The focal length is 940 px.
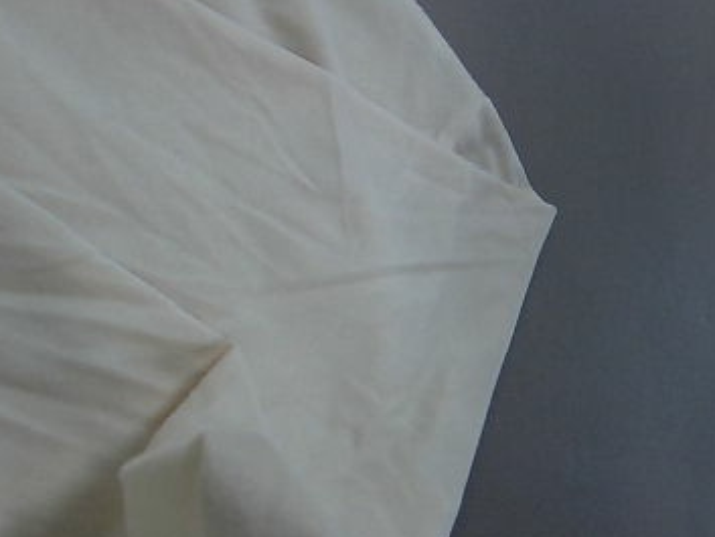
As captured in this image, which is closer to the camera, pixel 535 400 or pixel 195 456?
pixel 195 456

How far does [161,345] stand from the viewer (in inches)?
8.97

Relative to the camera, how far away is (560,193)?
0.354 meters

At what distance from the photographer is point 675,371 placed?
0.391 m

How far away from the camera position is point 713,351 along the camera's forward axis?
415 millimetres

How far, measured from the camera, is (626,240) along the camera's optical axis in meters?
0.380

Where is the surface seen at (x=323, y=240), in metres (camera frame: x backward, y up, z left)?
(-0.267, 0.008, 0.010)

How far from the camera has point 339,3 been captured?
0.946 ft

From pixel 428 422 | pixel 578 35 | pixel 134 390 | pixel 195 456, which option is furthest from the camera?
pixel 578 35

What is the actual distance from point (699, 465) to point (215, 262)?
24.8cm

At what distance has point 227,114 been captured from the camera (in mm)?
253

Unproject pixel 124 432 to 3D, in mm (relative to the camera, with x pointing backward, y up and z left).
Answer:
(-219, -38, 54)

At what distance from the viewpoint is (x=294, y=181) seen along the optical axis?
264mm

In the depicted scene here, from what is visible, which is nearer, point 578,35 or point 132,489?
point 132,489

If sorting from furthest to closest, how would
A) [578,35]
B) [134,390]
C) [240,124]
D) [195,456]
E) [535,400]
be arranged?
[578,35]
[535,400]
[240,124]
[134,390]
[195,456]

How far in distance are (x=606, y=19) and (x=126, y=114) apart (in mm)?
237

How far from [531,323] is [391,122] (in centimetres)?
9.1

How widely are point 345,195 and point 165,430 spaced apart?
9.0 cm

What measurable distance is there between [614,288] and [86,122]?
22.4 cm

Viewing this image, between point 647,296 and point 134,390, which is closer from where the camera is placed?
point 134,390

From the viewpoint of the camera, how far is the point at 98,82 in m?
0.229

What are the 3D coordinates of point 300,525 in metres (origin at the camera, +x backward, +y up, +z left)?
(-0.191, -0.052, 0.011)

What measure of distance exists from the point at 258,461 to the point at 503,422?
13.7 cm
